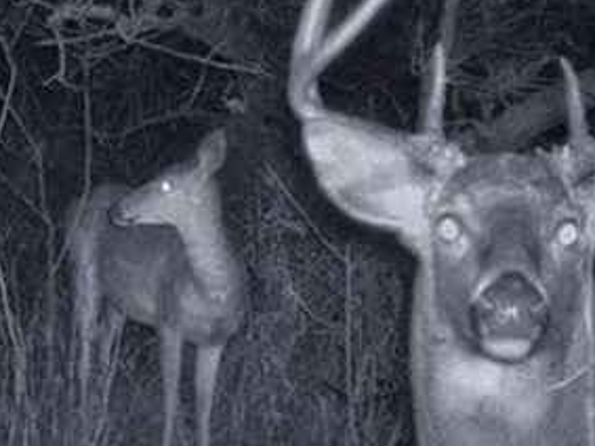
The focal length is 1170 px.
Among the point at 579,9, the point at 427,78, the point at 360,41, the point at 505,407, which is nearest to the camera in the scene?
the point at 505,407

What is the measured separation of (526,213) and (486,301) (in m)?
0.35

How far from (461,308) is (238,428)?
13.7 ft

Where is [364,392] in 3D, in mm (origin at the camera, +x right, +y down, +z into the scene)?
(349, 886, 6182)

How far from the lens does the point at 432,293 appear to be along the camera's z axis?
3159 mm

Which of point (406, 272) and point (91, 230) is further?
point (91, 230)

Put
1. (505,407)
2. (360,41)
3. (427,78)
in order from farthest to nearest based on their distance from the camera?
(360,41) > (427,78) > (505,407)

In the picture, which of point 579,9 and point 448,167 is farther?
point 579,9

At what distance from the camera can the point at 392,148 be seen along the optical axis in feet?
10.8

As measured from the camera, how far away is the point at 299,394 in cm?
710

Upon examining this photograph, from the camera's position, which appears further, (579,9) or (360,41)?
(360,41)

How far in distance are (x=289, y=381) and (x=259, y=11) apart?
7.24 feet

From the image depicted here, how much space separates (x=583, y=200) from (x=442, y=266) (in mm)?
426

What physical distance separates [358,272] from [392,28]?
4.76ft

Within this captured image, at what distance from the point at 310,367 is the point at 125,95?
114 inches

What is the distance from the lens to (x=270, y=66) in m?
6.65

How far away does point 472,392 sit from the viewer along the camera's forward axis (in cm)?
304

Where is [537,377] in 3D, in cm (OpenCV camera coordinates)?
(60, 39, 303)

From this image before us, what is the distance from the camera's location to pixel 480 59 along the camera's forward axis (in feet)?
18.8

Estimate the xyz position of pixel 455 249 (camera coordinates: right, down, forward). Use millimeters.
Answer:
(416, 70, 3166)

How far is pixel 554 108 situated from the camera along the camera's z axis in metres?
5.11

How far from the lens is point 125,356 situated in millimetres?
9226

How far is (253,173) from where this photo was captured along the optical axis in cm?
758
